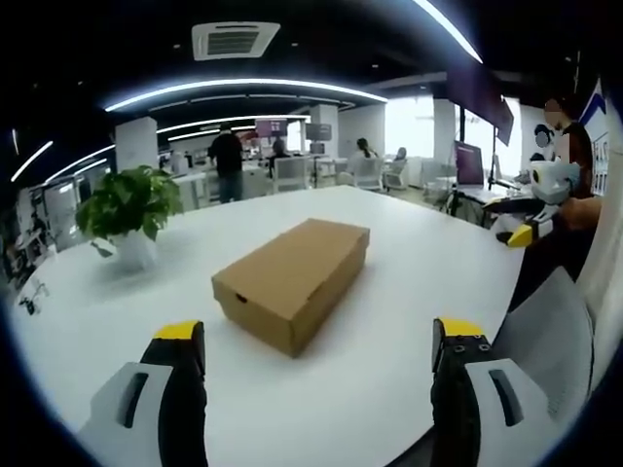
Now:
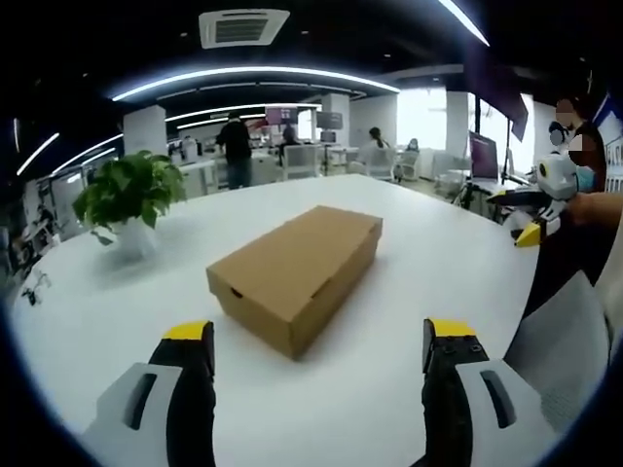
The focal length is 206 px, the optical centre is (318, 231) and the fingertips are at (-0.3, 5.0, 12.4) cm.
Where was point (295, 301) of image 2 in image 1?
[293, 303]
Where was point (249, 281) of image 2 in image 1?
[251, 287]
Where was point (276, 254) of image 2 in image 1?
[274, 264]
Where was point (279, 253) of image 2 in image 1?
[276, 263]
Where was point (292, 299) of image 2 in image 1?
[290, 302]
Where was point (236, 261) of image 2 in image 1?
[236, 270]
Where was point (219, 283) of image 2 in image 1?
[224, 290]
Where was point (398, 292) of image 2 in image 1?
[386, 296]
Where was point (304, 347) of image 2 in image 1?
[302, 346]
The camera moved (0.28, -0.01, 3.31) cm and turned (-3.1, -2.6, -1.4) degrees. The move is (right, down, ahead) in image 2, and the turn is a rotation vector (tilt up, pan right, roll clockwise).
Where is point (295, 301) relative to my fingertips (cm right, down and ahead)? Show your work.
Match in image 1: (293, 303)
Lens distortion: too large to triangulate
Depth by eye ≈ 20.7 cm
Right of the camera ≈ -2.5 cm
Down from the camera ≈ 7.3 cm
Offset = (right, down, depth) - fingertips = (-2.5, 7.3, 20.7) - (-0.3, 5.0, 12.4) = (-2.2, 2.3, 8.3) cm
Between the fingers? no
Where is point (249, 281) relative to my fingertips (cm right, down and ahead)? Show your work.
Match in image 1: (251, 287)
Lens distortion: too large to triangulate
Depth by eye ≈ 23.3 cm
Right of the camera ≈ -8.3 cm
Down from the camera ≈ 6.0 cm
Offset = (right, down, depth) - fingertips = (-8.3, 6.0, 23.3) - (-0.3, 5.0, 12.4) = (-8.0, 1.0, 10.9) cm
Between the fingers? no
